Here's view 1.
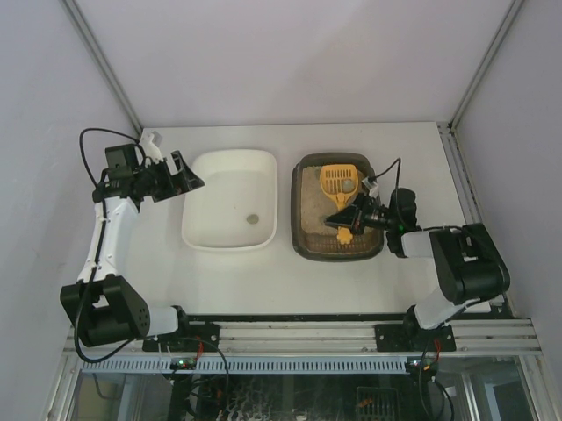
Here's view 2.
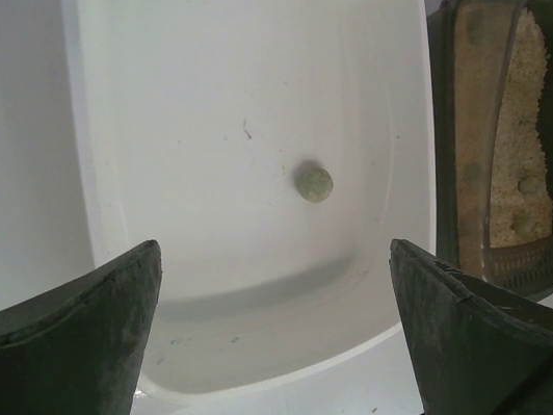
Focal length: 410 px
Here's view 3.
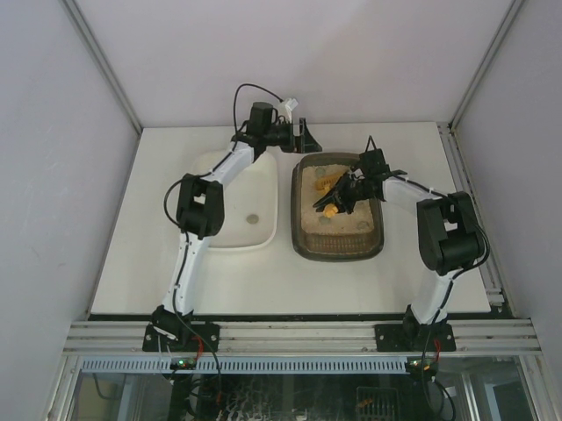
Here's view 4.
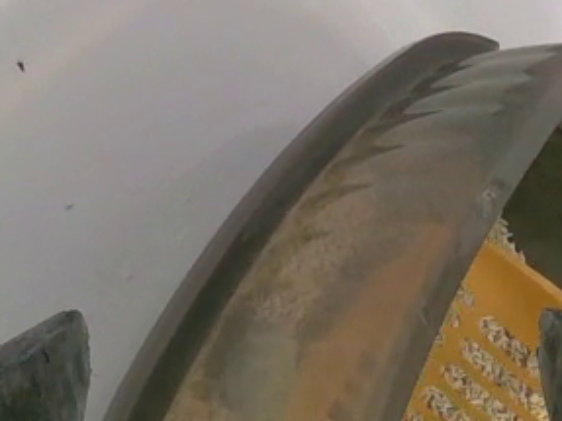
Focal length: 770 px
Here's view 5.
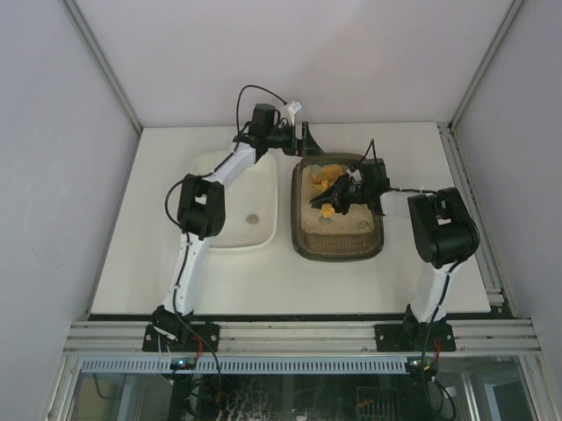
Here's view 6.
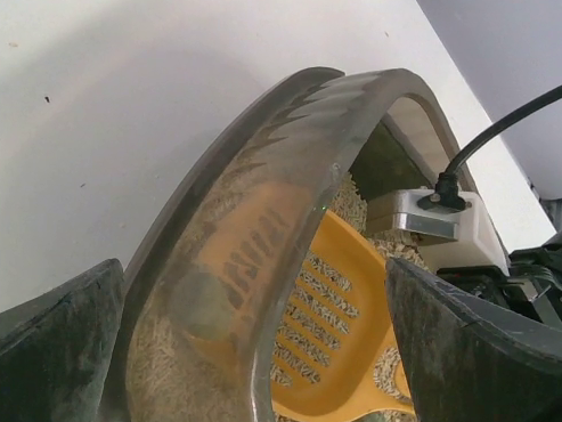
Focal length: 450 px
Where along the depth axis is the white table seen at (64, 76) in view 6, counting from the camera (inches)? 8.9 in
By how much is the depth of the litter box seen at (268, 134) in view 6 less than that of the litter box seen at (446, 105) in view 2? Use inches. 6.9 in
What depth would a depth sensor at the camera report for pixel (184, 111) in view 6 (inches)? 10.7 in
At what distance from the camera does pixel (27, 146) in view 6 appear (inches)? 8.2 in
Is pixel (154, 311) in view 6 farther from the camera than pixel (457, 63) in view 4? no
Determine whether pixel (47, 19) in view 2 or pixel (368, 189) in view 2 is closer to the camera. pixel (47, 19) in view 2
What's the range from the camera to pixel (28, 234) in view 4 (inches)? 9.2 in
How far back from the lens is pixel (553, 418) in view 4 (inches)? 5.4 in
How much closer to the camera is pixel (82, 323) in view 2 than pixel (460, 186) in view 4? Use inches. 3.9 in
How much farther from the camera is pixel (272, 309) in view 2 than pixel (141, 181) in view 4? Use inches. 4.3 in
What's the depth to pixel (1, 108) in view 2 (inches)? 10.5 in
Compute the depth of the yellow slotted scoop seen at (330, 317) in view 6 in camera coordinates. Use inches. 9.9 in
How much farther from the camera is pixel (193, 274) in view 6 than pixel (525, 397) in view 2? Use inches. 3.8 in
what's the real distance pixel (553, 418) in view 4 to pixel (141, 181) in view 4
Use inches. 6.5 in
